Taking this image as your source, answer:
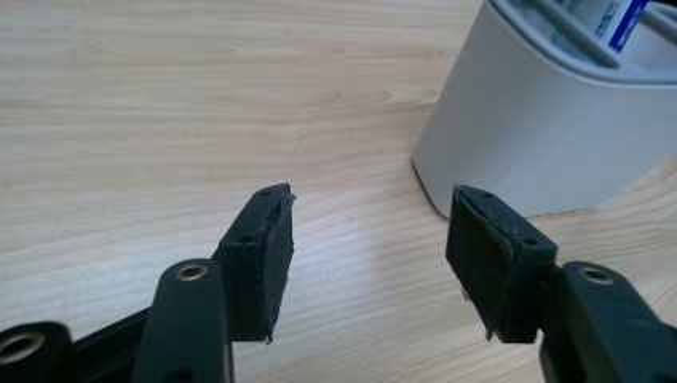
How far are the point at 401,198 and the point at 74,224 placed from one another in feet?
0.586

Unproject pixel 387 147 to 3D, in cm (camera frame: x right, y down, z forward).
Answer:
(3.6, -3.1, 24.8)

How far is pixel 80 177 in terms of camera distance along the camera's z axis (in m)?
0.184

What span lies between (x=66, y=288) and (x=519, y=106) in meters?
0.213

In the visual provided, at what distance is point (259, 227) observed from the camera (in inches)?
3.06

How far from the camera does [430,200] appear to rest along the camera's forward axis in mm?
226

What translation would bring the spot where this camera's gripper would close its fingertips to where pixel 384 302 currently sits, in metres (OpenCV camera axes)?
(0.013, 0.050, 0.064)

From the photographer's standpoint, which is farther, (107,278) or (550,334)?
(107,278)

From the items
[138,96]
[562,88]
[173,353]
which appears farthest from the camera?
[138,96]

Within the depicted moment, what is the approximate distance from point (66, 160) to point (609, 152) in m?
0.293

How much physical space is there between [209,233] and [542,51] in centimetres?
17.1

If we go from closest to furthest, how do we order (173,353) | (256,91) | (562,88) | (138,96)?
1. (173,353)
2. (562,88)
3. (138,96)
4. (256,91)

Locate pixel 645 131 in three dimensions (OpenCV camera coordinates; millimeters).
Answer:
(153, -29, 170)

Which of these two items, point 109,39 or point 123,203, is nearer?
point 123,203

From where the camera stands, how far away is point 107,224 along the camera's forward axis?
0.171 m

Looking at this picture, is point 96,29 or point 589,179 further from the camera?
point 96,29

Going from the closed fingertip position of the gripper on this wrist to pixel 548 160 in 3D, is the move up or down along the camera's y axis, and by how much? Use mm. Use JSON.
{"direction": "up", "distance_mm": 22}

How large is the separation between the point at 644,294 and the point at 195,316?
0.890 ft

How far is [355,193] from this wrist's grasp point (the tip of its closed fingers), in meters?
0.104

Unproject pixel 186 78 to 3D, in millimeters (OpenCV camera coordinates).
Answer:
(-109, -81, 249)

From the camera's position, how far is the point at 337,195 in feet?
0.698

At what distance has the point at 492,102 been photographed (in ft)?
0.532

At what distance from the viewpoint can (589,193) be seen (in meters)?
0.223

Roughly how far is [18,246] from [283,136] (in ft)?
0.484

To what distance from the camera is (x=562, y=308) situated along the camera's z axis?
0.208 feet

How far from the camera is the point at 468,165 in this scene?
18.7cm

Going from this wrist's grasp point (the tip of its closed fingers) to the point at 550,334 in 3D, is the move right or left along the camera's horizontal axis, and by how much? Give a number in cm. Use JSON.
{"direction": "right", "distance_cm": 3.1}
